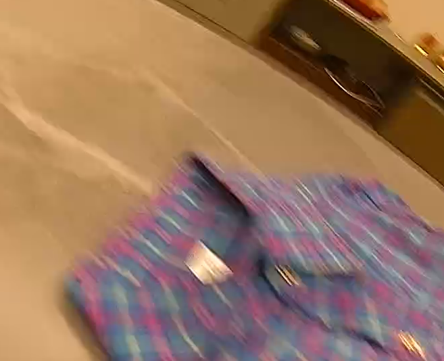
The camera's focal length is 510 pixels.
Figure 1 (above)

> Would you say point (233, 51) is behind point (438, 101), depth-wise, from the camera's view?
no
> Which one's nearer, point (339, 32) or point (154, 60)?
point (154, 60)
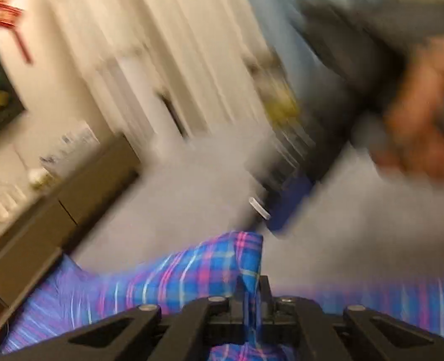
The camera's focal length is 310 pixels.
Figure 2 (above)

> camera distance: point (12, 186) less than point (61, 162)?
yes
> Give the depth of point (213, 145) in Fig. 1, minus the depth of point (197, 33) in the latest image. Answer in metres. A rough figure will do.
-1.3 meters
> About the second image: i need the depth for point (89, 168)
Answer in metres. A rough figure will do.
approximately 1.5 meters
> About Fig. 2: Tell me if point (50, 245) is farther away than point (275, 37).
no
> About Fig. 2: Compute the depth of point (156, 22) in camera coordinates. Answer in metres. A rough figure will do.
approximately 1.6 meters
